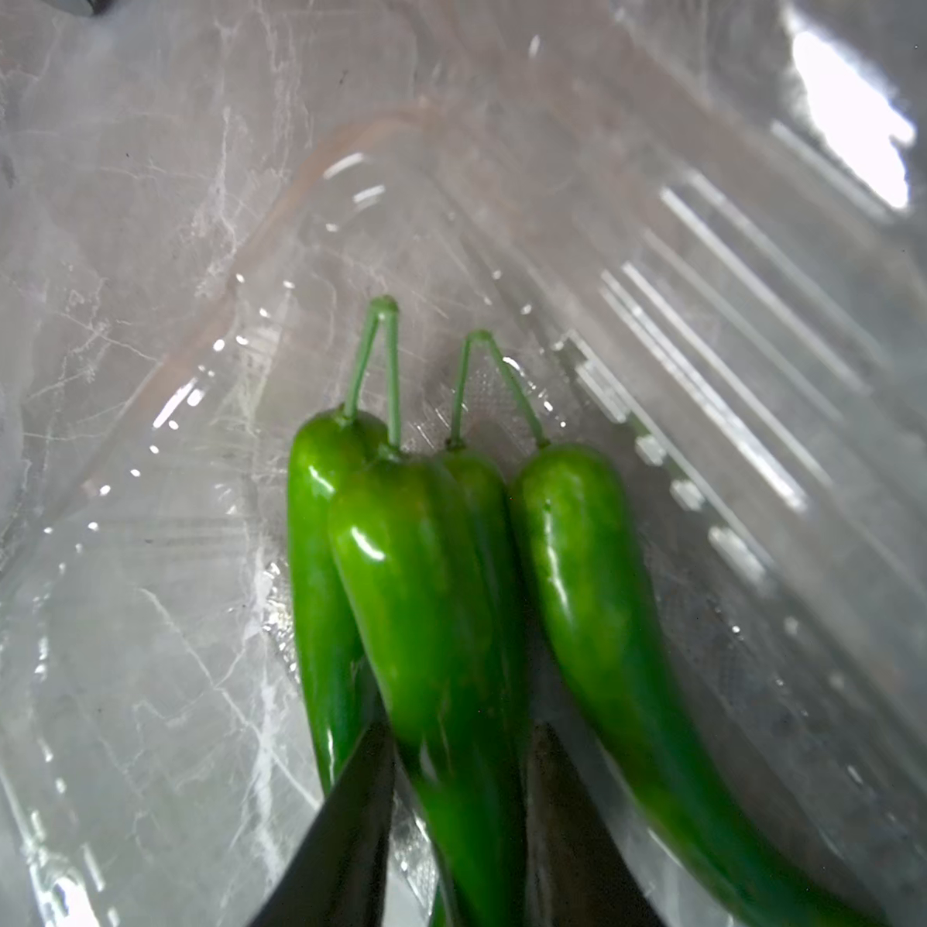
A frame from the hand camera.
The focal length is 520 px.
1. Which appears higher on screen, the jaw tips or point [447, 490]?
point [447, 490]
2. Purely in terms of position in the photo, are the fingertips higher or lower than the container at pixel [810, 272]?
lower
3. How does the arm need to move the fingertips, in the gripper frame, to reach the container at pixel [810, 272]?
67 mm to the right, 72 mm up, 42 mm forward
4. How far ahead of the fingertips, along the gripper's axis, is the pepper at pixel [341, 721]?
8 mm
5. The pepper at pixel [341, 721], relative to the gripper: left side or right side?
left
